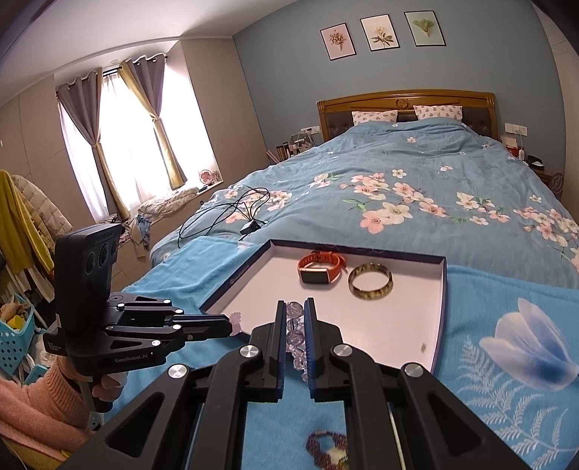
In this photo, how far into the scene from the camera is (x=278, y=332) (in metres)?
0.089

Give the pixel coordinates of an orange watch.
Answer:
(319, 268)

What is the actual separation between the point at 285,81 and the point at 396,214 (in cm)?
248.3

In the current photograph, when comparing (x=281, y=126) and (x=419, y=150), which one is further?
(x=281, y=126)

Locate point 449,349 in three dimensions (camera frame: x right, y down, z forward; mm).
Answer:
(168, 117, 176)

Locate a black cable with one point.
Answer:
[229, 209]

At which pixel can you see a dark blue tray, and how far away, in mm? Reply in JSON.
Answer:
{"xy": [441, 317], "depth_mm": 198}

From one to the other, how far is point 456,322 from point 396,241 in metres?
0.291

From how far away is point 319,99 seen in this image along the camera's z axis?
2196mm

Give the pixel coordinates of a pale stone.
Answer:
(236, 322)

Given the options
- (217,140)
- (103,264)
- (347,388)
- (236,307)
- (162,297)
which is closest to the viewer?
(347,388)

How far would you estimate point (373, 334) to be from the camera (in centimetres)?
22.8

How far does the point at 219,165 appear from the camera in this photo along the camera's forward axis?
248.5cm

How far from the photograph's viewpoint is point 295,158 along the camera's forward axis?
62.38 inches

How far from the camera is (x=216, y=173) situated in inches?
100.27

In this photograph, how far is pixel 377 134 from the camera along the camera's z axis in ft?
5.315

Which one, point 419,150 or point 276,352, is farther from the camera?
point 419,150

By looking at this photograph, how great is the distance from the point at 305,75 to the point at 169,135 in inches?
65.08

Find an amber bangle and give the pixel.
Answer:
(370, 286)

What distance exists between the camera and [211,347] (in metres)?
0.268

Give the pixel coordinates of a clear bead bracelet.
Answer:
(295,331)

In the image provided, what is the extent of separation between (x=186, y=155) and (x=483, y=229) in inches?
109.16

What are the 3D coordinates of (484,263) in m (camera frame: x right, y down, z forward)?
(0.389, 0.049, 0.335)
